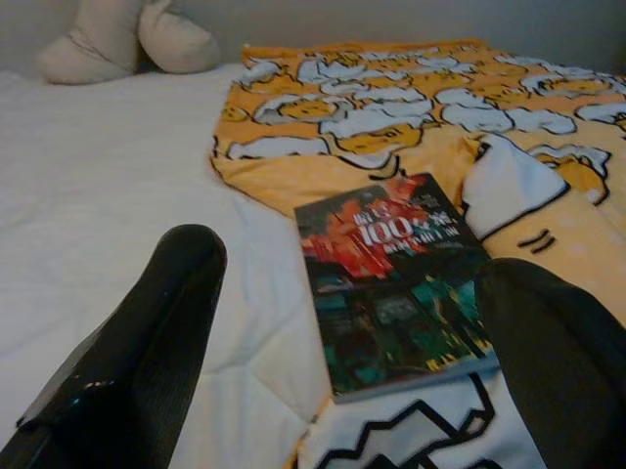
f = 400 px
The surface at column 205, row 42 sits 106.8 cm from the camera.
Straight-line distance, the book at pixel column 396, row 278 to the surface at column 205, row 42: 100.9 cm.
The 3D distance between the surface at column 275, row 412 and the surface at column 166, row 333 comes to 21.4 cm.
Along the camera's viewing axis, the surface at column 465, row 149 is 38.9 cm out.
